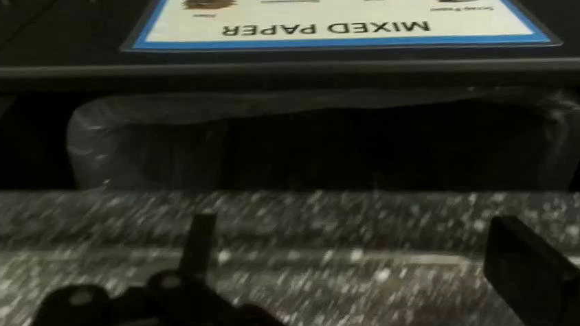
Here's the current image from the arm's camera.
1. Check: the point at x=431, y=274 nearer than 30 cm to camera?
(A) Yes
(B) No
(A)
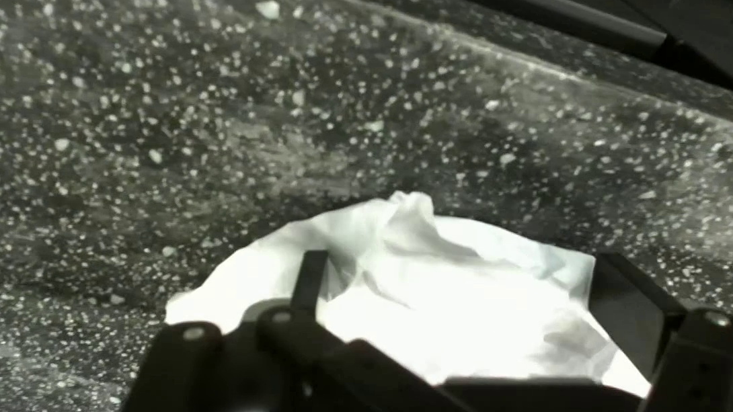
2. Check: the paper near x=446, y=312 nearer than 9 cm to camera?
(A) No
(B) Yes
(A)
